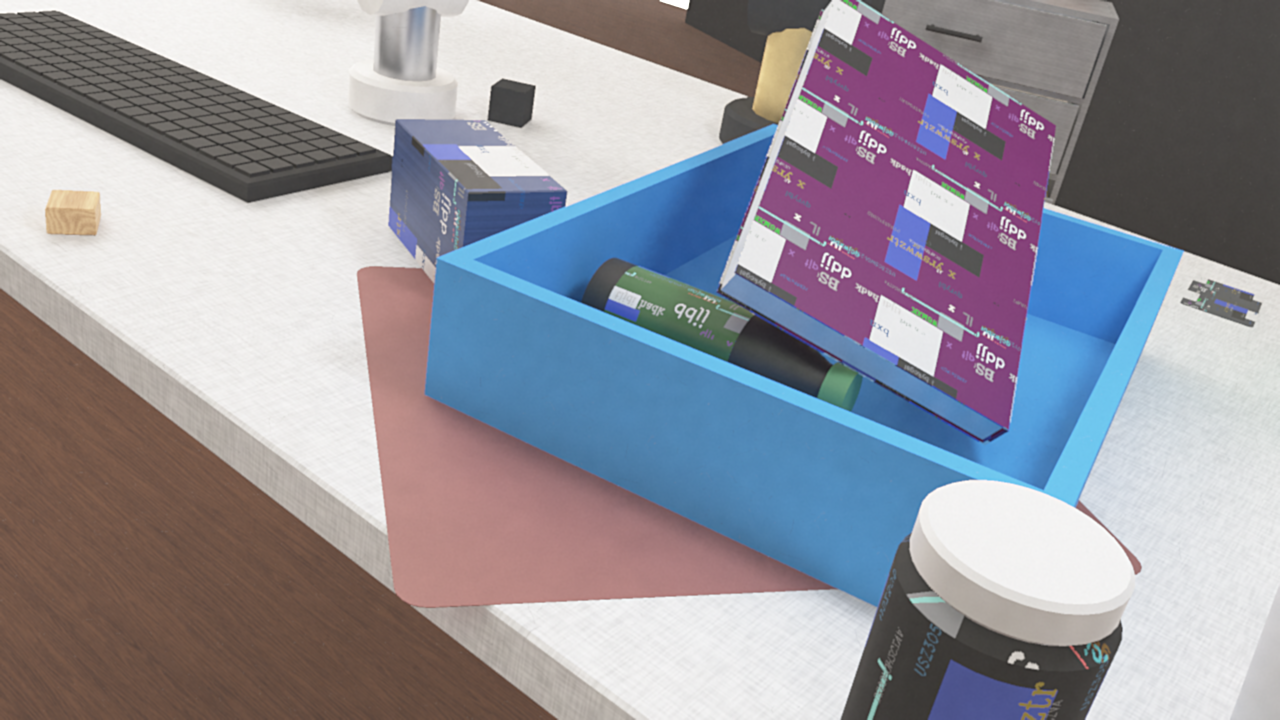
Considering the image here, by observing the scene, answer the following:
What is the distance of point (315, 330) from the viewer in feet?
2.014

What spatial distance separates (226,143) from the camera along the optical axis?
799 mm

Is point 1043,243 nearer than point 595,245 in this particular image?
No

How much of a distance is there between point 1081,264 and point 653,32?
15.640 ft

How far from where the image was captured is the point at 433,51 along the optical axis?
0.951 metres

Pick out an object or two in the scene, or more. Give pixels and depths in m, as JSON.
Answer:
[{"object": "box", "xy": [461, 187], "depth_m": 0.635}]

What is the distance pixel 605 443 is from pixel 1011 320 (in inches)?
9.53

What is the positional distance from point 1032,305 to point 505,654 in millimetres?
506

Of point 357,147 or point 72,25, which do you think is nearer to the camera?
point 357,147

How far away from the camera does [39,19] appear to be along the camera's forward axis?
0.992 m

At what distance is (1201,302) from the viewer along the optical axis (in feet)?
2.924

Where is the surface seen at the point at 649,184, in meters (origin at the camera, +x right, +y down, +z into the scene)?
(0.006, -0.106, 0.687)

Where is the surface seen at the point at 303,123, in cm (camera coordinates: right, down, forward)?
(-25.5, -17.9, 86.3)

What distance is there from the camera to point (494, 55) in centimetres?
122.0

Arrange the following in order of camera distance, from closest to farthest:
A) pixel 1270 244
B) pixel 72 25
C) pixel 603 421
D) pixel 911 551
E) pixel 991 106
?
pixel 911 551, pixel 603 421, pixel 991 106, pixel 72 25, pixel 1270 244

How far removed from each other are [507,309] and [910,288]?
0.701 ft

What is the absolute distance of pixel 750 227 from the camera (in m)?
0.577

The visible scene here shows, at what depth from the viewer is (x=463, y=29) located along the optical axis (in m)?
1.304
